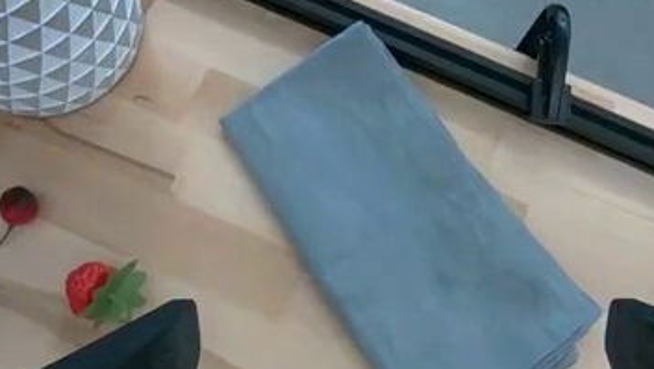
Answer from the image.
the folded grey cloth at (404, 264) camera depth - 0.359 meters
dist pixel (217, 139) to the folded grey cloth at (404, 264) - 0.141 meters
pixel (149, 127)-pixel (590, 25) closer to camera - Pixel (149, 127)
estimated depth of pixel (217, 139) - 0.388 meters
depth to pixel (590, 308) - 0.346 meters
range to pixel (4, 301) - 0.360 meters
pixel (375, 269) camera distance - 0.358 meters
